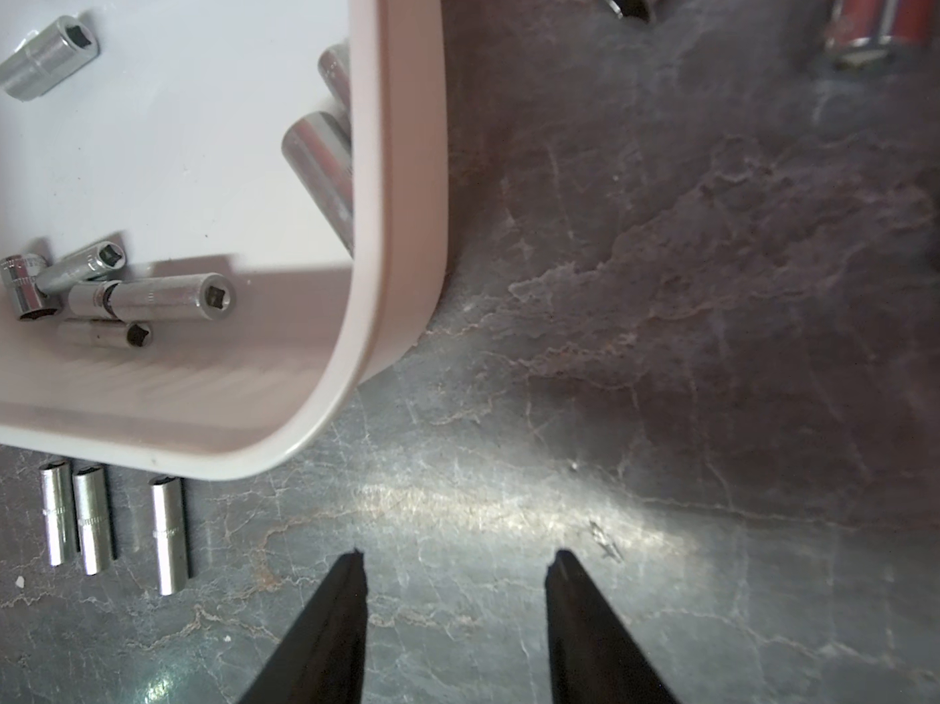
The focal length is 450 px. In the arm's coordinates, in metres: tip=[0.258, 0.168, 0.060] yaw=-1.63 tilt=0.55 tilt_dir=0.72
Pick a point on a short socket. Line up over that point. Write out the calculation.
Short socket: at (31, 303)
Where the gripper would land: (516, 485)
Error right in the image: about -0.219 m
Error up in the image: about 0.048 m
Image right, in the arm's axes = (cos(yaw), sin(yaw)) = (cos(-1.63), sin(-1.63)) = (-0.059, -0.998)
Image up, in the arm's axes = (-sin(yaw), cos(yaw)) = (0.998, -0.059)
Move = error right * image right + error up * image up = -0.219 * (-0.059, -0.998) + 0.048 * (0.998, -0.059) = (0.061, 0.216) m
New position = tip + move = (0.258, 0.168) + (0.061, 0.216) = (0.319, 0.384) m
Distance to move = sqrt(0.061^2 + 0.216^2) = 0.224 m
Lined up to begin with (within 0.02 m)? 0.224 >= 0.02, so no
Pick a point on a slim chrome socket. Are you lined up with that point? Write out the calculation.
Slim chrome socket: at (170, 525)
Where the gripper would land: (516, 485)
Error right in the image: about -0.149 m
Error up in the image: about -0.040 m
Image right, in the arm's axes = (cos(yaw), sin(yaw)) = (cos(-1.63), sin(-1.63)) = (-0.059, -0.998)
Image up, in the arm's axes = (-sin(yaw), cos(yaw)) = (0.998, -0.059)
Move = error right * image right + error up * image up = -0.149 * (-0.059, -0.998) + (-0.040) * (0.998, -0.059) = (-0.031, 0.151) m
New position = tip + move = (0.258, 0.168) + (-0.031, 0.151) = (0.227, 0.319) m
Distance to move = sqrt((-0.031)^2 + 0.151^2) = 0.154 m
Lined up (within 0.02 m)? 0.154 >= 0.02, so no
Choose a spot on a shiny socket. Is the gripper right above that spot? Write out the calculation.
Shiny socket: at (317, 144)
Where the gripper would land: (516, 485)
Error right in the image: about -0.062 m
Error up in the image: about 0.099 m
Image right, in the arm's axes = (cos(yaw), sin(yaw)) = (cos(-1.63), sin(-1.63)) = (-0.059, -0.998)
Image up, in the arm's axes = (-sin(yaw), cos(yaw)) = (0.998, -0.059)
Move = error right * image right + error up * image up = -0.062 * (-0.059, -0.998) + 0.099 * (0.998, -0.059) = (0.102, 0.056) m
New position = tip + move = (0.258, 0.168) + (0.102, 0.056) = (0.360, 0.224) m
Distance to move = sqrt(0.102^2 + 0.056^2) = 0.116 m
Lined up (within 0.02 m)? 0.116 >= 0.02, so no
